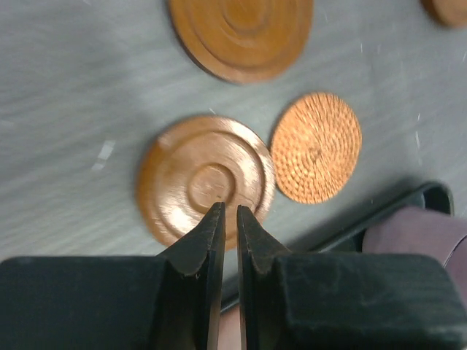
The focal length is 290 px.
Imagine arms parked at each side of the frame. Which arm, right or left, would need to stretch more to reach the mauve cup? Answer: left
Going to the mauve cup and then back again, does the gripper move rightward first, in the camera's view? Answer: yes
